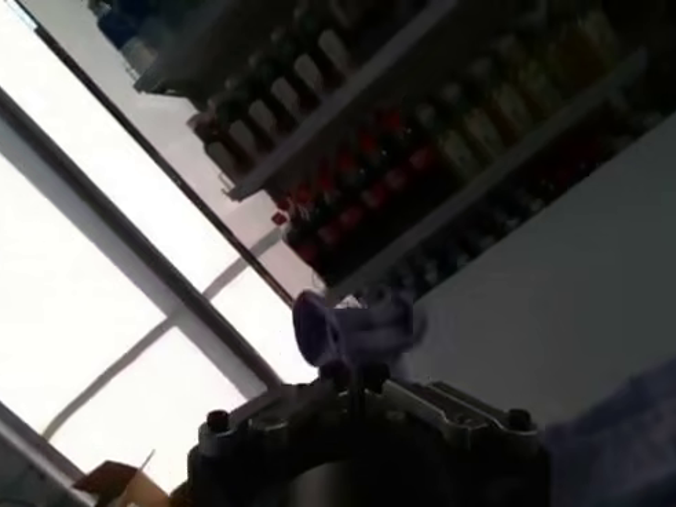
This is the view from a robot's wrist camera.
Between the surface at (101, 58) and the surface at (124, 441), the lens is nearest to the surface at (101, 58).
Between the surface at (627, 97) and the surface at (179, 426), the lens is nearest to the surface at (627, 97).
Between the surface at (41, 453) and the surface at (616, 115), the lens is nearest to the surface at (616, 115).
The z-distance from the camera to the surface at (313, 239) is 1.15 m.
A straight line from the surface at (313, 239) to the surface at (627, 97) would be 0.84 m long.
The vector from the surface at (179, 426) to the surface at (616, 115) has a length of 2.14 m.
